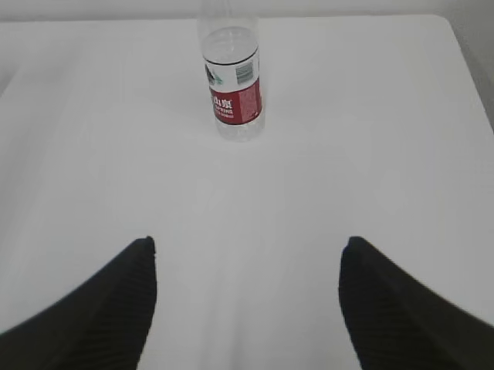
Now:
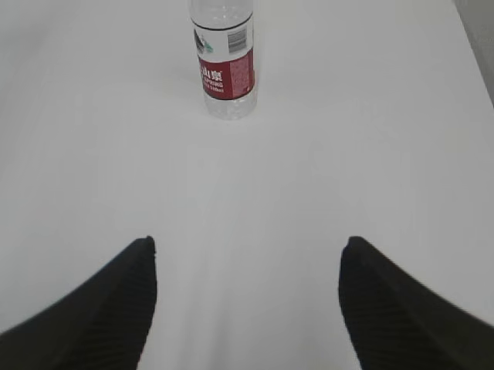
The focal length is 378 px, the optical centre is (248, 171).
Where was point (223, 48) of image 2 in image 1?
[232, 80]
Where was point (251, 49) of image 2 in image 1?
[257, 79]
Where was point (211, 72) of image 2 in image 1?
[222, 100]
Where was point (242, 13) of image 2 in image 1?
[248, 48]
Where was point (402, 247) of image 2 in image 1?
[404, 256]
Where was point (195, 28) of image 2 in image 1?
[206, 64]
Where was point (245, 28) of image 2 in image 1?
[251, 61]
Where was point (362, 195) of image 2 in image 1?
[366, 209]
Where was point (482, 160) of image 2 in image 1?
[477, 172]
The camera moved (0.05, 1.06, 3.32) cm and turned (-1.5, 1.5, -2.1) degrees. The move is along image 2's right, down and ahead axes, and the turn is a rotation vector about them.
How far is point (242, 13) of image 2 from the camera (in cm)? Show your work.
Match in image 1: (248, 48)
Lens distortion: small
Corrected for the turn = (248, 48) rotated by (1.5, -1.5, 2.1) degrees = (243, 37)
Parallax in y = 37 - 13 = 24 px
Pixels from centre = 37 - 171 = -134 px
Depth = (focal length * move down - pixels from centre * move ahead) / parallax = (378 * 1.06 - (-134) * 3.32) / 24 = (400.68 - (-444.88)) / 24 = 845.56 / 24 = 35.2 cm
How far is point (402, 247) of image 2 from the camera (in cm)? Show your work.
Match in image 1: (404, 256)
Lens distortion: small
Corrected for the turn = (404, 256) rotated by (1.5, -1.5, 2.1) degrees = (389, 250)
Parallax in x = 389 - 402 = -13 px
Pixels from centre = 389 - 248 = 141 px
Depth = (focal length * move right - pixels from centre * move ahead) / parallax = (378 * 0.05 - 141 * 3.32) / (-13) = (18.9 - 468.12) / (-13) = -449.22 / (-13) = 34.6 cm
